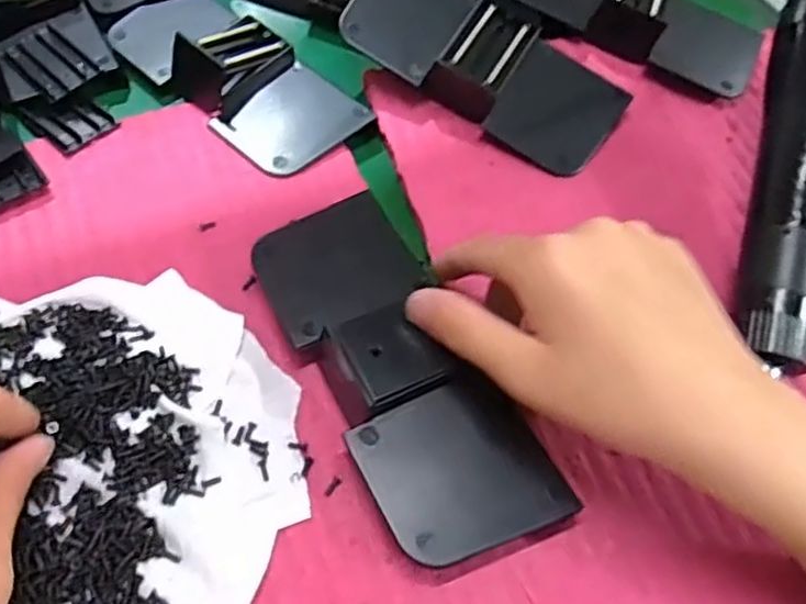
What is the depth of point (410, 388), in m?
0.289
